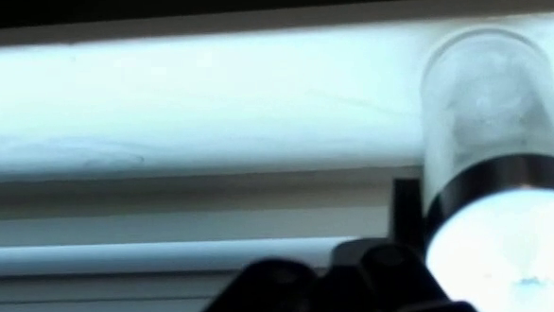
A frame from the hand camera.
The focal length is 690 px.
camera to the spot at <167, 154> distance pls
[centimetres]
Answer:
25.7 centimetres, roughly.
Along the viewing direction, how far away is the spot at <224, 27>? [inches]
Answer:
Around 9.0 inches.
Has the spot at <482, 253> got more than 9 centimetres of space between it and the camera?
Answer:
Yes.
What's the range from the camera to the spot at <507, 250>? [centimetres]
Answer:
Somewhere near 13.7 centimetres.
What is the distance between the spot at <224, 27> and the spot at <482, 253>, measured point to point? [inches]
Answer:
Around 4.9 inches.
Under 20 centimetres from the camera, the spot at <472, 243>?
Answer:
Yes.
